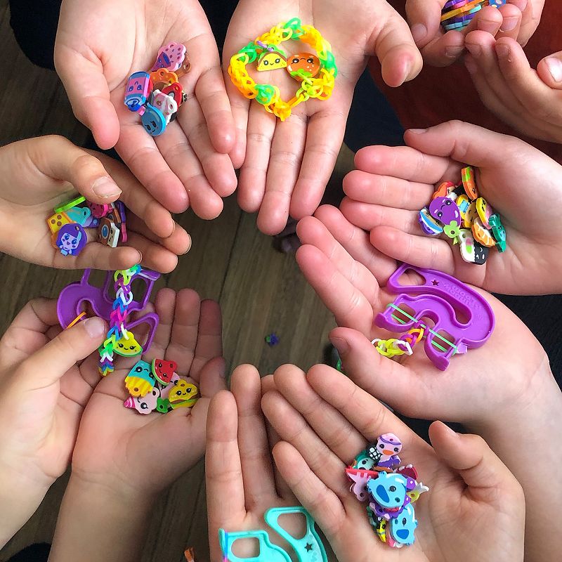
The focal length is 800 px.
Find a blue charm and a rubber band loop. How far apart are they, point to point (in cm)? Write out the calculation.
Blue charm: at (404, 526), depth ≈ 41.1 cm
Rubber band loop: at (273, 92), depth ≈ 47.5 cm
Difference in the image plane ≈ 24.7 cm
Depth difference = 47.5 - 41.1 = 6.4 cm
Distance = √(difference in the image plane² + depth difference²) = √(24.7² + 6.4²) = 25.5 cm
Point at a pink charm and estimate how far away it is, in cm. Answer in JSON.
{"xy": [170, 57], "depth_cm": 47.3}
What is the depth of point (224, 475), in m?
0.419
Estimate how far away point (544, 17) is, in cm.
48.4
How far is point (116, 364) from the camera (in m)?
0.520
